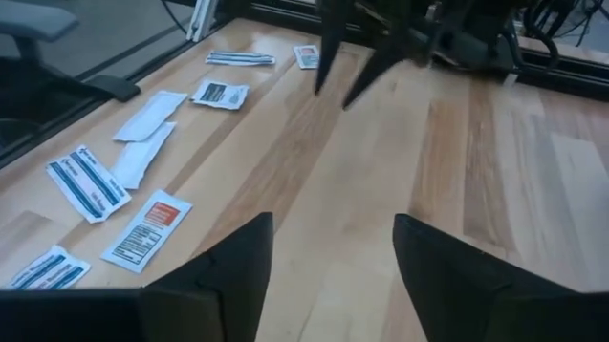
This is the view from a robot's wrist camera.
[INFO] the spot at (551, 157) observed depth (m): 0.309
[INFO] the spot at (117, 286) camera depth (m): 0.195
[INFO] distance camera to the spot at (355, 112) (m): 0.341
